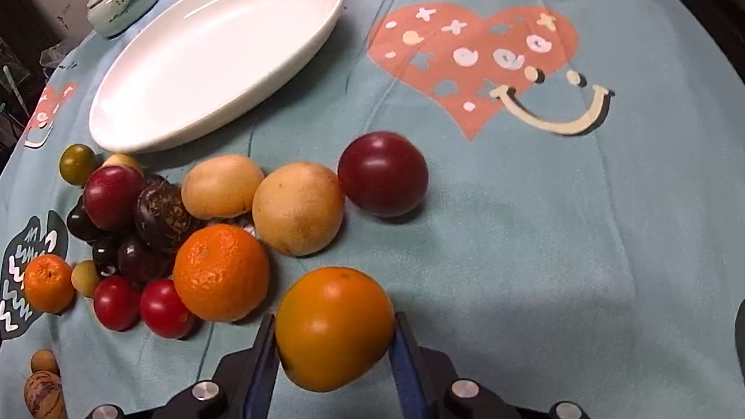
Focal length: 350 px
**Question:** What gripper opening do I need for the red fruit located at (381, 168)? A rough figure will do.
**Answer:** ~4 centimeters.

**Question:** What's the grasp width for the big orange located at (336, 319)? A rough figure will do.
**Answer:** ~4 centimeters.

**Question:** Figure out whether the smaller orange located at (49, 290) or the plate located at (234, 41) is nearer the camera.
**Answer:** The smaller orange.

